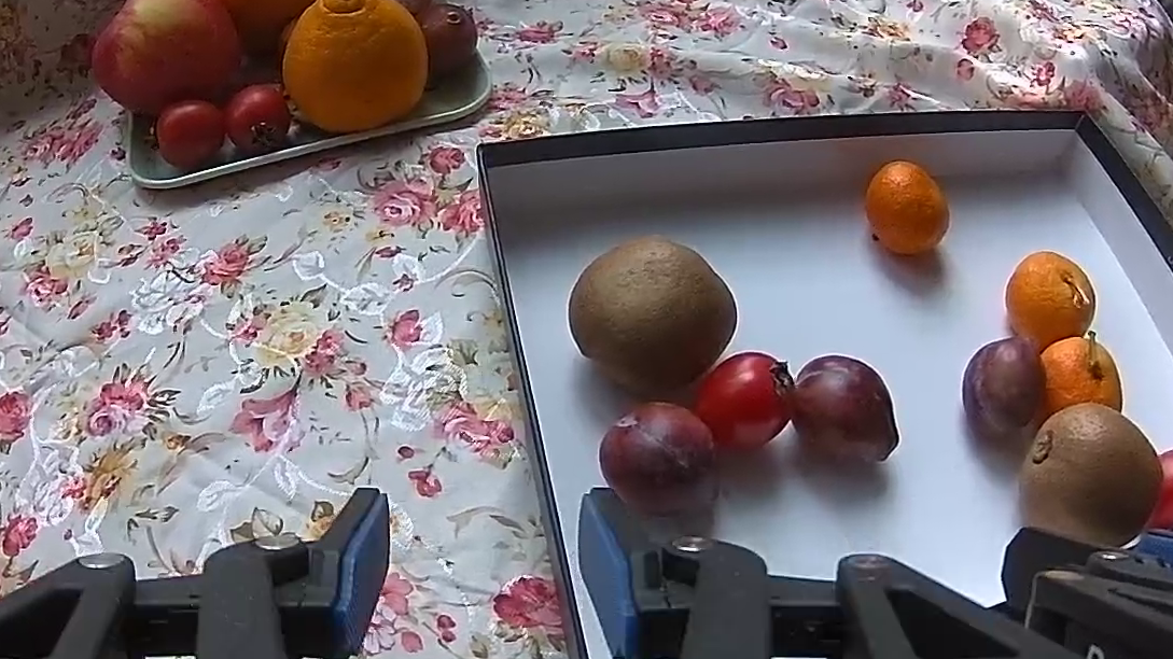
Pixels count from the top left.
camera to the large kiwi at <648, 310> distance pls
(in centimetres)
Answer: I'd estimate 24.6 centimetres.
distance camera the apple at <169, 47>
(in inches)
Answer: Close to 13.0 inches.
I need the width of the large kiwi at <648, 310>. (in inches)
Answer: That'd be about 2.0 inches.
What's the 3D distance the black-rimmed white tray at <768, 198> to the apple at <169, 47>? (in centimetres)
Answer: Roughly 27.3 centimetres.
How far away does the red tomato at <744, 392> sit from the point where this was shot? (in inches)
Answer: It's 9.4 inches away.
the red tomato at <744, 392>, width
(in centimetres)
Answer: It measures about 3.0 centimetres.
